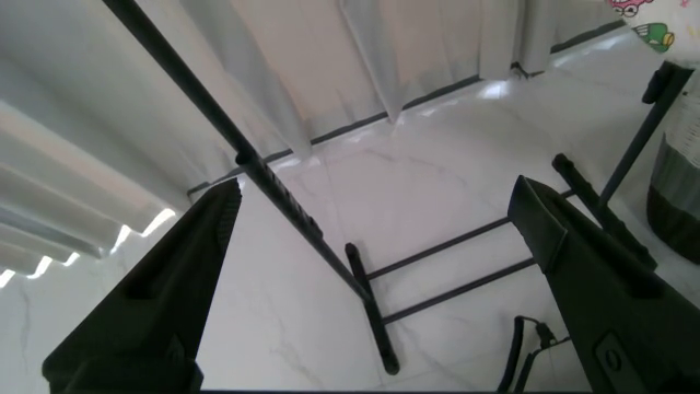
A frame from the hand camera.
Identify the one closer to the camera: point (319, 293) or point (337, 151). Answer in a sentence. Comparing point (319, 293) with point (337, 151), the nearer to the camera is point (319, 293).
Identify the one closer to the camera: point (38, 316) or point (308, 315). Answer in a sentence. Comparing point (38, 316) with point (308, 315), the nearer to the camera is point (308, 315).
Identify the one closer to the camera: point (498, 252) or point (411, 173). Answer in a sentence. Comparing point (498, 252) with point (411, 173), the nearer to the camera is point (498, 252).
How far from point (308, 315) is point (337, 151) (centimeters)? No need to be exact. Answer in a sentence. Taking depth into account, point (337, 151) and point (308, 315) are 63 centimetres apart.
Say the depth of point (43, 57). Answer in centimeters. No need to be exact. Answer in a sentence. Point (43, 57) has a depth from the camera of 95 centimetres.
